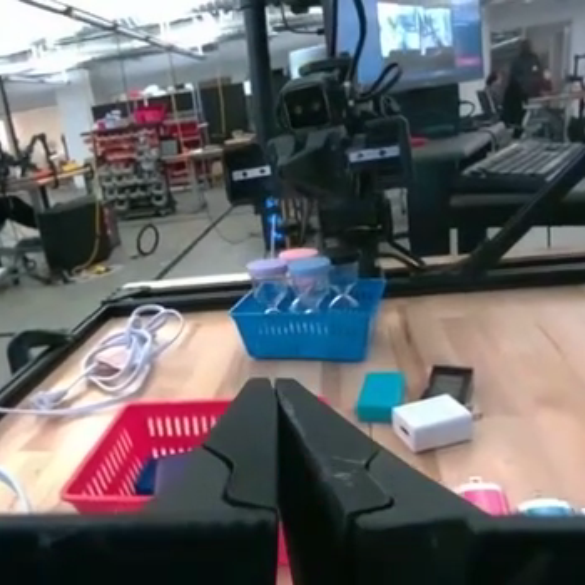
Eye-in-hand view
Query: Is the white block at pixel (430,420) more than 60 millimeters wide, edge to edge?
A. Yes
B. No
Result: B
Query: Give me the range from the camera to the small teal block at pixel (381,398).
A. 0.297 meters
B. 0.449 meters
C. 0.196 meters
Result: B
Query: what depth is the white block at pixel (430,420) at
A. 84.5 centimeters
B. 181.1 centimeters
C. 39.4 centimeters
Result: C
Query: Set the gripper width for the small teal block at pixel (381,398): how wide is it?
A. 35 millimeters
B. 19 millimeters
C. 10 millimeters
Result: A
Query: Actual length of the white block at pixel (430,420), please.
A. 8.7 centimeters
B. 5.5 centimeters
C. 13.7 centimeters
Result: B
